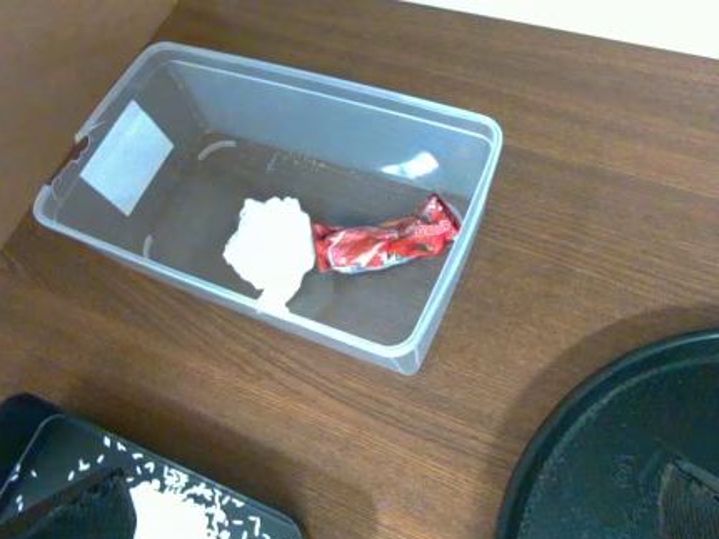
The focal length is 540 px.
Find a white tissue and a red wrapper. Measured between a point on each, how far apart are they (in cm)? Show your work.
White tissue: at (271, 256), depth ≈ 44.4 cm
Red wrapper: at (356, 249), depth ≈ 43.4 cm
Difference across the image ≈ 7.1 cm
Depth difference = 44.4 - 43.4 = 1.0 cm
Distance = sqrt(difference across the image^2 + depth difference^2) = sqrt(7.1^2 + 1.0^2) = 7.2 cm
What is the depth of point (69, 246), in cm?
50.8
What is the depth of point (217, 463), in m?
0.409
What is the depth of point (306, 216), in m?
0.443
